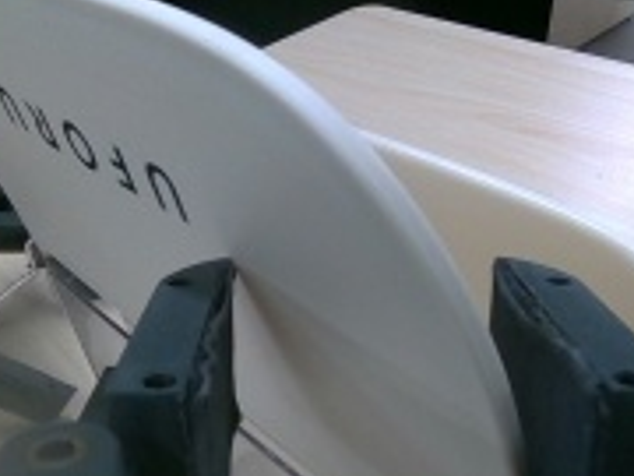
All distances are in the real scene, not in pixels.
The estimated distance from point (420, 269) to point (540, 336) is 0.016 metres.
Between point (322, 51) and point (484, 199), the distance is 0.483 metres.
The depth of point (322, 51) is 0.647 metres.
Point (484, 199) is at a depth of 0.189 metres.
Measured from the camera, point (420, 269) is 0.081 metres away.
